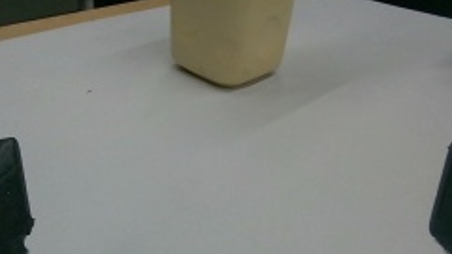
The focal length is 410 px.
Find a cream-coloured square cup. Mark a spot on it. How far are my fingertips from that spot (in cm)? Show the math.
Where the fingertips would meet: pixel (238, 176), depth ≈ 11.2 cm
Cream-coloured square cup: pixel (236, 8), depth ≈ 29.9 cm
Forward = object depth − fingertip depth = 29.9 − 11.2 = 18.7 cm
Right of the fingertips ≈ 1.5 cm
Down from the fingertips ≈ -12.0 cm
Straight-line distance = √(forward² + right² + down²) = √(18.7² + 1.5² + (-12.0)²) = 22.3 cm
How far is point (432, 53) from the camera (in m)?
0.447
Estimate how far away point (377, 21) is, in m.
0.530
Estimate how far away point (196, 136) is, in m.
0.285
